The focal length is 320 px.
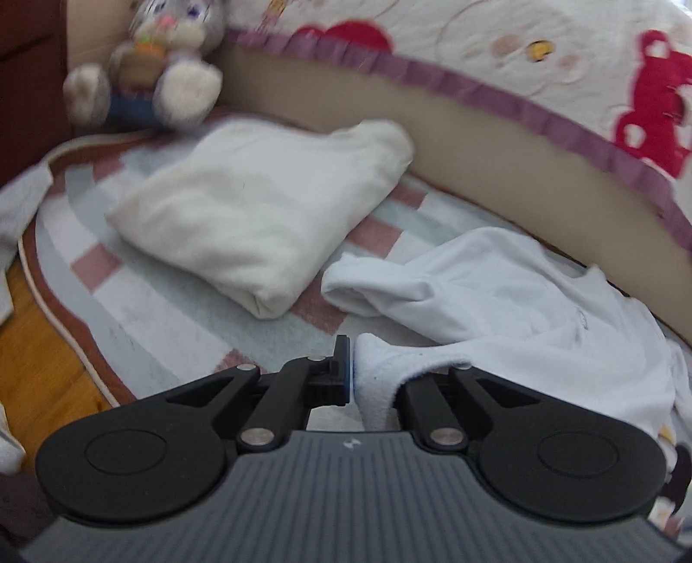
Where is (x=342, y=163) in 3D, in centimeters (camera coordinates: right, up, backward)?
(-1.1, 13.9, -40.4)

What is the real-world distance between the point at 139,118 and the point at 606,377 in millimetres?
858

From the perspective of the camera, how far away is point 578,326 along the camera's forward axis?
0.374 metres

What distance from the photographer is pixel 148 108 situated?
17.30 inches

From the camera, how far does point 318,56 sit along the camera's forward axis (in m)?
0.491

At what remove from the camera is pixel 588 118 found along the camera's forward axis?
0.352 m

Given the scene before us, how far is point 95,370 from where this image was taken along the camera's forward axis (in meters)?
0.212

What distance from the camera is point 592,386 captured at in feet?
0.984

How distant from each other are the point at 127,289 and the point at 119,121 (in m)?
0.409

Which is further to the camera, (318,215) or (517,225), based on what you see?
(517,225)

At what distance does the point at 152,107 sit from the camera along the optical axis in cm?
43.4

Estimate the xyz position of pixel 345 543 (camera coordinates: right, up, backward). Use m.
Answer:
(-0.001, -0.041, -0.035)

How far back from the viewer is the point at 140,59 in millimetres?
374

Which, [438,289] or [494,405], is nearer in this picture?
[494,405]

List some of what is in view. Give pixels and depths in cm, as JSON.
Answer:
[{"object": "plush rabbit", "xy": [160, 56], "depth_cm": 39.7}, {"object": "white T-shirt", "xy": [498, 299], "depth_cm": 37.2}, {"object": "folded cream garment", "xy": [260, 204], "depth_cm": 30.3}, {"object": "bear-print quilt", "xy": [541, 48], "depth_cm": 33.0}, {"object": "striped play mat", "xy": [182, 312], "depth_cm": 27.8}]

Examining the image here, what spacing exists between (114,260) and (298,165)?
9.65 inches

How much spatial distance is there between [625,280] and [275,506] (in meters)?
0.691

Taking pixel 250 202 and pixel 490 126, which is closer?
pixel 250 202
